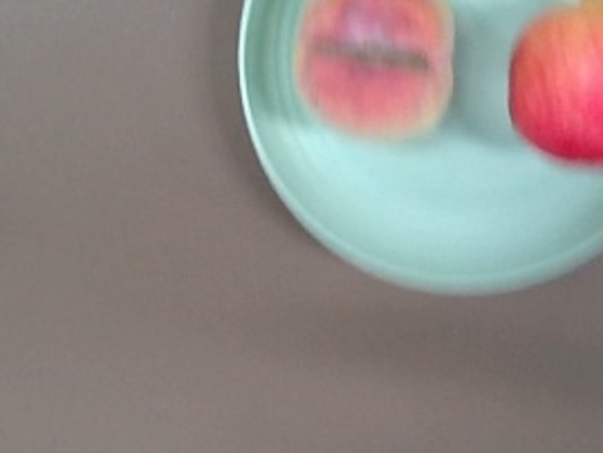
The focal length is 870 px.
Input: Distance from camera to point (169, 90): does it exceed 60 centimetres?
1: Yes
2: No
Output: 2: No
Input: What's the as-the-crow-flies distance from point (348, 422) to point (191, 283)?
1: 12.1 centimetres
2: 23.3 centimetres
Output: 1: 12.1 centimetres
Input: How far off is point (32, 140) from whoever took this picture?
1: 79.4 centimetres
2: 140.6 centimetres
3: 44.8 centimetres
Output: 3: 44.8 centimetres
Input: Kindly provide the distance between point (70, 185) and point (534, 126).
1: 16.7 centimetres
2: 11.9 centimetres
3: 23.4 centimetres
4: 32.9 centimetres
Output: 3: 23.4 centimetres
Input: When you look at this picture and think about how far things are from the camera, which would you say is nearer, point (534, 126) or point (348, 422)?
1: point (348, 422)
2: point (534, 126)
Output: 2: point (534, 126)
